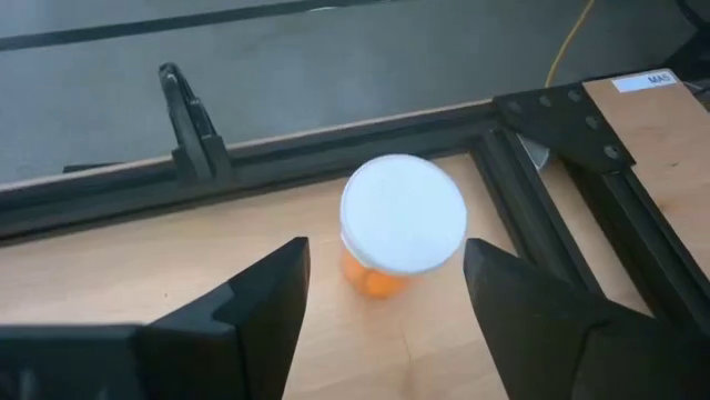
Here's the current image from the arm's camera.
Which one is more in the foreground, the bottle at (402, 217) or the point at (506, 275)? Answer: The point at (506, 275)
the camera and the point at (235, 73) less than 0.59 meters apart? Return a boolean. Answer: False
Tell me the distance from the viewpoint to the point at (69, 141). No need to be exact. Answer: About 1.2 meters
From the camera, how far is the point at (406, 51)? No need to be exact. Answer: About 1.5 meters
